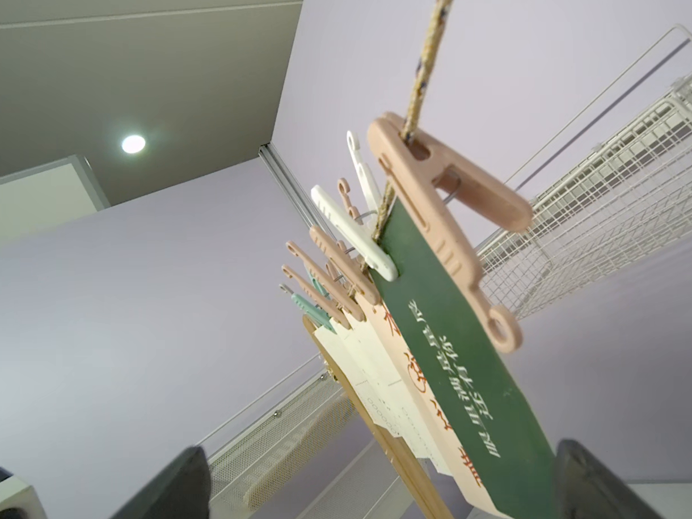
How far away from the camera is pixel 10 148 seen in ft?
5.498

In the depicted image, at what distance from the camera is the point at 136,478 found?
681 mm

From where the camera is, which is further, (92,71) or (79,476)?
(92,71)

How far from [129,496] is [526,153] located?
794 millimetres

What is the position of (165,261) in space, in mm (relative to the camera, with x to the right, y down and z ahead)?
(-377, 1, 842)

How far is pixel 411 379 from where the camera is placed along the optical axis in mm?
223

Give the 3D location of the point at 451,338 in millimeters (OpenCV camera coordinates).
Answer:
(43, 29, 151)

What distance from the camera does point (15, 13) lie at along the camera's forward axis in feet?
4.297

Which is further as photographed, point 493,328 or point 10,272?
point 10,272

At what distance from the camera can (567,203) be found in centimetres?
46.4

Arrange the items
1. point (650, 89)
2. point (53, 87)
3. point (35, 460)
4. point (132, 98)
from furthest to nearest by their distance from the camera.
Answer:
point (132, 98) → point (53, 87) → point (35, 460) → point (650, 89)

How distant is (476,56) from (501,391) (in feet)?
1.612

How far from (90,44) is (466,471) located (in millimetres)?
1885

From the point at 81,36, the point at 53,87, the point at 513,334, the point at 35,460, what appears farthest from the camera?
the point at 53,87

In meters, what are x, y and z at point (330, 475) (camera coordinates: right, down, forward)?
(-0.025, 0.387, 0.757)

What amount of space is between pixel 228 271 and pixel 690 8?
2.755 feet

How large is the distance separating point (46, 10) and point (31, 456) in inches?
54.51

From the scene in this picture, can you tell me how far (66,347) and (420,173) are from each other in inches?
32.15

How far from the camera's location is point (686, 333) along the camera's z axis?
1.423ft

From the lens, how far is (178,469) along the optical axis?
0.089m

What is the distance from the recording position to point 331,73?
72.9cm

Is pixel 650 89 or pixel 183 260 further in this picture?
pixel 183 260

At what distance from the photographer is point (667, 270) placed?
0.424 m
